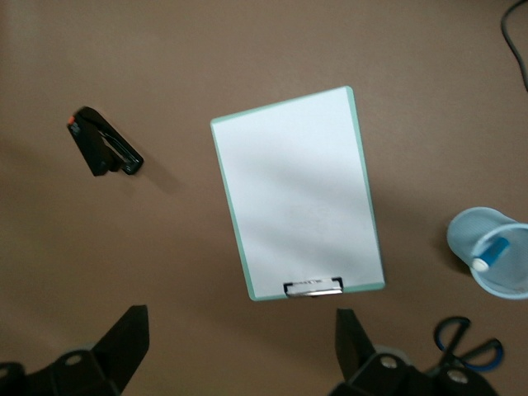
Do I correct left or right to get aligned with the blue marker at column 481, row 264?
right

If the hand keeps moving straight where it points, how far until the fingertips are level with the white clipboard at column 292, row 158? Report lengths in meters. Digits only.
0.338

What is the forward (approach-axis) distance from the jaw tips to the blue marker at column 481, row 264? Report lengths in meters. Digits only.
0.182

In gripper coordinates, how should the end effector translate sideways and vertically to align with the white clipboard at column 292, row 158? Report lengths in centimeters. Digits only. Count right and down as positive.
(5.4, -8.4)

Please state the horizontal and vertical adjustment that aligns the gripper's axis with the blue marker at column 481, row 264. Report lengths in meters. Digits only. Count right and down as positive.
(0.251, 0.034)

